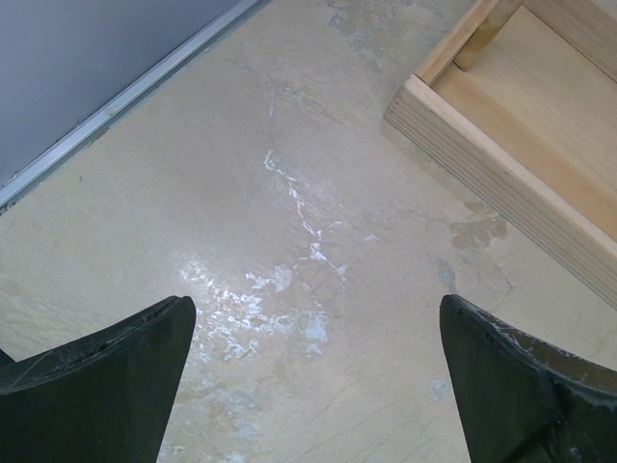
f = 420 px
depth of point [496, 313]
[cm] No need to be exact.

35

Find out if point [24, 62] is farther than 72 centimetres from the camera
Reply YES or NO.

NO

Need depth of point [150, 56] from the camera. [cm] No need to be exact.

39

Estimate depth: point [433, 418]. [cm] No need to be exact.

32

